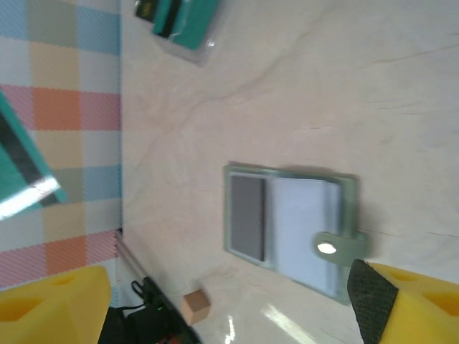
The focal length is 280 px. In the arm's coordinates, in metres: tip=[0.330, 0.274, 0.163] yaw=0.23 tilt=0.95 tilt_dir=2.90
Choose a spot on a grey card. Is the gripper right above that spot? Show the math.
Grey card: at (247, 215)
Going straight down, the gripper lands at: (407, 212)
Error right in the picture: about -0.149 m
Error up in the picture: about -0.026 m
Picture right, in the arm's axes = (cos(yaw), sin(yaw)) = (cos(0.23), sin(0.23)) = (0.974, 0.228)
Picture up, in the arm's axes = (-sin(yaw), cos(yaw)) = (-0.228, 0.974)
Move = error right * picture right + error up * picture up = -0.149 * (0.974, 0.228) + (-0.026) * (-0.228, 0.974) = (-0.139, -0.059) m
Target = tip + move = (0.330, 0.274) + (-0.139, -0.059) = (0.191, 0.215) m
Length of the move = sqrt((-0.139)^2 + (-0.059)^2) = 0.151 m
Lined up (within 0.02 m)? 0.151 >= 0.02, so no
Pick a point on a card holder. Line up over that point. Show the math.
Card holder: at (350, 188)
Going straight down, the gripper lands at: (407, 212)
Error right in the picture: about -0.039 m
Error up in the picture: about 0.012 m
Picture right, in the arm's axes = (cos(yaw), sin(yaw)) = (cos(0.23), sin(0.23)) = (0.974, 0.228)
Picture up, in the arm's axes = (-sin(yaw), cos(yaw)) = (-0.228, 0.974)
Move = error right * picture right + error up * picture up = -0.039 * (0.974, 0.228) + 0.012 * (-0.228, 0.974) = (-0.041, 0.003) m
Target = tip + move = (0.330, 0.274) + (-0.041, 0.003) = (0.289, 0.277) m
Length of the move = sqrt((-0.041)^2 + 0.003^2) = 0.041 m
Lined up before moving (within 0.02 m)? 0.041 >= 0.02, so no
